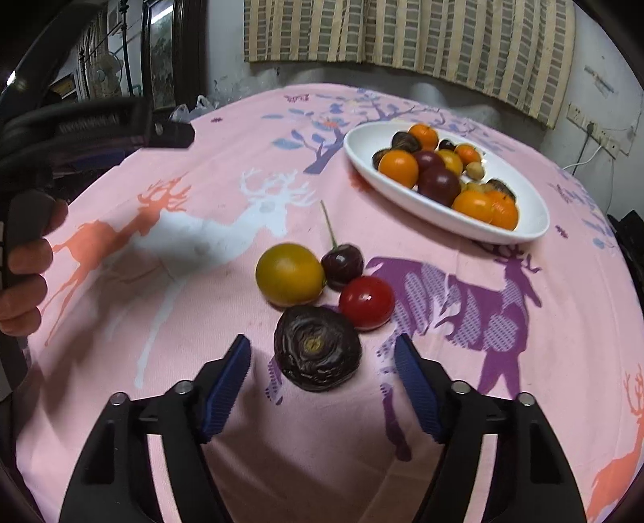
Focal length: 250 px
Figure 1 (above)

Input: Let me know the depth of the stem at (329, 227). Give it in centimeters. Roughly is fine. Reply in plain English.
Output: The stem at (329, 227) sits about 19 centimeters away.
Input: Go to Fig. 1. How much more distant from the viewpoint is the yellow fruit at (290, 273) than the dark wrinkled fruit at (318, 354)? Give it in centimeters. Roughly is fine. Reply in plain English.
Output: 2 centimeters more distance.
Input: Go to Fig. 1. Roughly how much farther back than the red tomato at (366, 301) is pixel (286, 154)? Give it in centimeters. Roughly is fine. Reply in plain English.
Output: Estimated 15 centimeters.
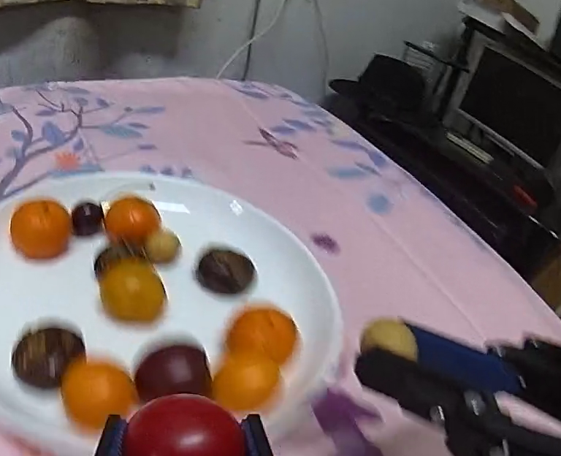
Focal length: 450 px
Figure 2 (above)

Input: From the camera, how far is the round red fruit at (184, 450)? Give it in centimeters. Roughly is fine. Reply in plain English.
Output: It's roughly 9 centimeters from the lens.
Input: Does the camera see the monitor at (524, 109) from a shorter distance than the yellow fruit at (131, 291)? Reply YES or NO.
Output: NO.
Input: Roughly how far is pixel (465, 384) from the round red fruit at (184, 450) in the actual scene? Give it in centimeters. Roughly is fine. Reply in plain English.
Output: Estimated: 10 centimeters.
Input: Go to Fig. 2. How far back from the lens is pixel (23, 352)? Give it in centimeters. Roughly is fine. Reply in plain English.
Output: It's about 20 centimeters away.
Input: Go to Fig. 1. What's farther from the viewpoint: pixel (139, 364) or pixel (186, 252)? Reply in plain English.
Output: Pixel (186, 252) is the farther one.
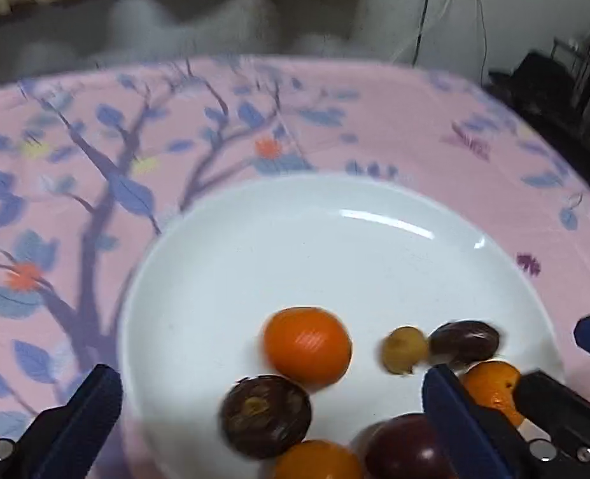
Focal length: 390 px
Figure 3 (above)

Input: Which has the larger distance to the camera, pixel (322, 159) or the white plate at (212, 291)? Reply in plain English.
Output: Probably pixel (322, 159).
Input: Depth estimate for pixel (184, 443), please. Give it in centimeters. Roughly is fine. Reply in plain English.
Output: 15 centimeters or so.
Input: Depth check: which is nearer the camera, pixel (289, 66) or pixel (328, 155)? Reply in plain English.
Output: Pixel (328, 155) is in front.
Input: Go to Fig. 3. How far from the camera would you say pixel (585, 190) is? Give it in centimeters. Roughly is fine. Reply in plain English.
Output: Looks like 40 centimeters.
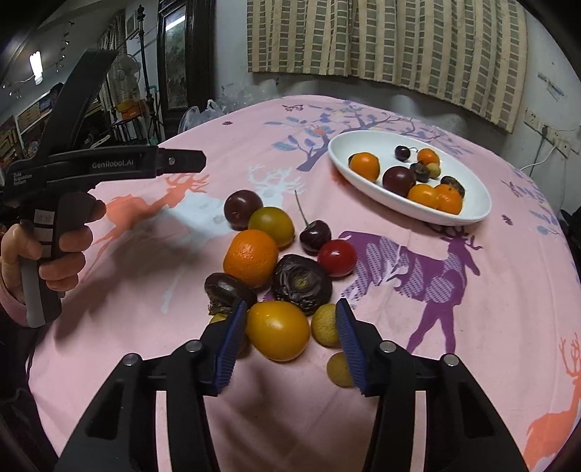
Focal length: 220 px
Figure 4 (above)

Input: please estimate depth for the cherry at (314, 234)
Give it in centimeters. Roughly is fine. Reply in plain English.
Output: The camera is 19 centimeters from the cherry at (314, 234).
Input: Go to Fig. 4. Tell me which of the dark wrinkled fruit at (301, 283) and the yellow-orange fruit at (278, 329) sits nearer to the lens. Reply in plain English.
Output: Closer: the yellow-orange fruit
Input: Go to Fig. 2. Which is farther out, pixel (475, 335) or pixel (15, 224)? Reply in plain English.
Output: Pixel (475, 335) is the farther one.
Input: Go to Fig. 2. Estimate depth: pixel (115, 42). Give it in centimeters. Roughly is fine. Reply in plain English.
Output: I'd estimate 96 centimeters.
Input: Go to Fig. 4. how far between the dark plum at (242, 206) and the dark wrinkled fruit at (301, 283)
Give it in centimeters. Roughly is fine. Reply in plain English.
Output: They're about 10 centimeters apart.
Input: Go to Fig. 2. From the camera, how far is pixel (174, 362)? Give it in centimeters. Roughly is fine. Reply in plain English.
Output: 21 centimeters or so.
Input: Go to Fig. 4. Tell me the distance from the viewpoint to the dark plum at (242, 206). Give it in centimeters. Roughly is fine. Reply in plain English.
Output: The dark plum at (242, 206) sits about 20 centimeters away.
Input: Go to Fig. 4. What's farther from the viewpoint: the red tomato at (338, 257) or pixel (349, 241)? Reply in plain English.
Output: Farther: pixel (349, 241)
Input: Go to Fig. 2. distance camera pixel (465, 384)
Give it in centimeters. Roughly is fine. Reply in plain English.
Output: 14 centimeters or so.
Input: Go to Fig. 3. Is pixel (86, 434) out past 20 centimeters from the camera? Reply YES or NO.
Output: NO.
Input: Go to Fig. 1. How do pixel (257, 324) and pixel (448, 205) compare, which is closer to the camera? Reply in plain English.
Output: Pixel (257, 324), it seems.
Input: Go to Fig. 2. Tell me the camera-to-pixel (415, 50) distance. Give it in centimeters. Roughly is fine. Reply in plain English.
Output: That's 141 centimeters.
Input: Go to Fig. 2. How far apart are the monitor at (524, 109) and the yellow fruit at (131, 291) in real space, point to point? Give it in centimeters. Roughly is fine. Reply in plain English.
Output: My estimate is 146 centimeters.
